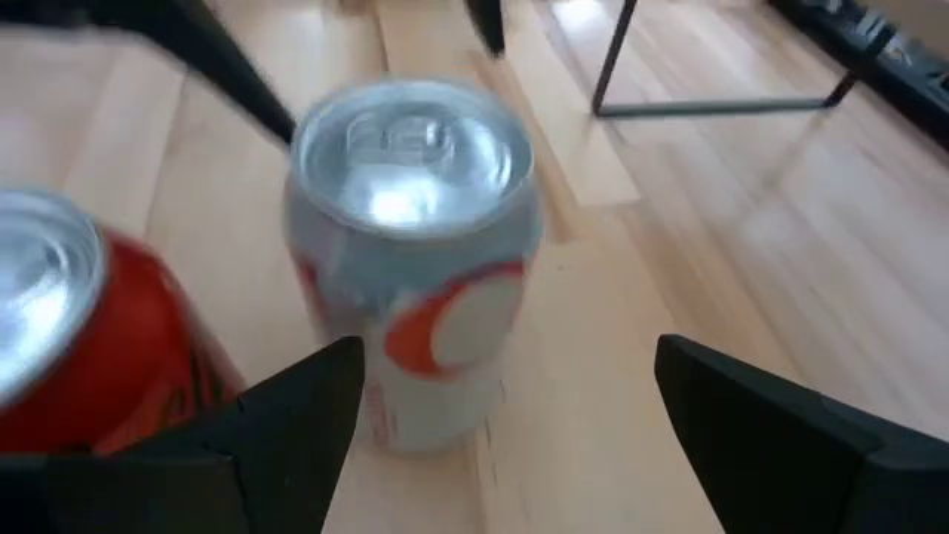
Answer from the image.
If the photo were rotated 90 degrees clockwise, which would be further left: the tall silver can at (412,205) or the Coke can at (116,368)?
The Coke can
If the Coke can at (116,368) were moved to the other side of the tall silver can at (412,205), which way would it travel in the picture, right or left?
Right
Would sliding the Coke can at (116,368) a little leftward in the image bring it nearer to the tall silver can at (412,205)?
No
